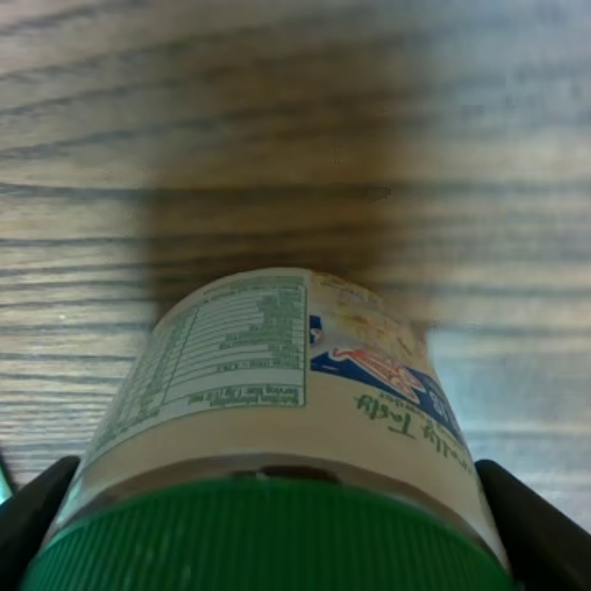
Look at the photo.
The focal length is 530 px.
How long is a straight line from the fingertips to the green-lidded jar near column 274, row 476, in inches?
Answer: 1.5
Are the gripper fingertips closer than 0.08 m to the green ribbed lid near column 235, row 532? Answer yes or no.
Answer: Yes.
